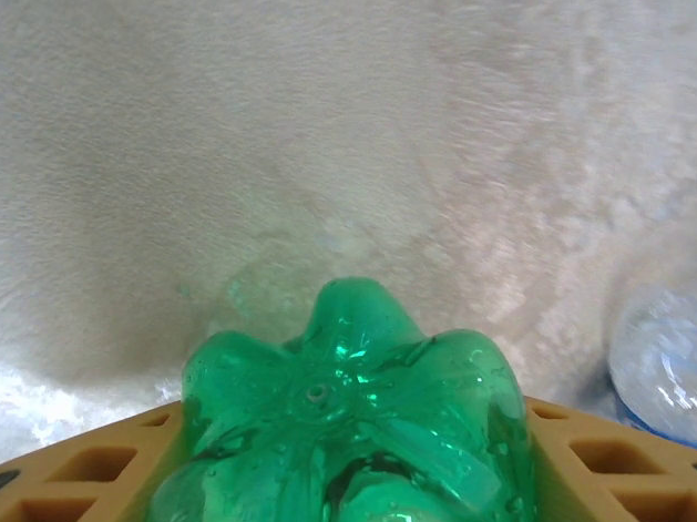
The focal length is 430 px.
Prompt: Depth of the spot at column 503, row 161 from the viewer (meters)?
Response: 0.126 m

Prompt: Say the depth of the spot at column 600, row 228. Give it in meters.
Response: 0.163 m

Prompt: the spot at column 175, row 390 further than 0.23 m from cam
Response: No

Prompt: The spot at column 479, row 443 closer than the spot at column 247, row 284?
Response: Yes

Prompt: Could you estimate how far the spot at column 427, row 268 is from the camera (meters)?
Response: 0.128 m

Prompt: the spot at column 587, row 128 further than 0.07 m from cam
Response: Yes

